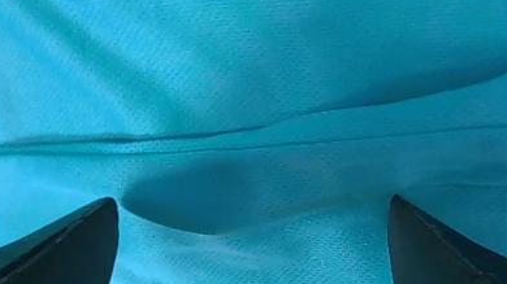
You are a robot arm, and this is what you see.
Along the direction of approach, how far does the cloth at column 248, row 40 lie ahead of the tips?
2.8 centimeters
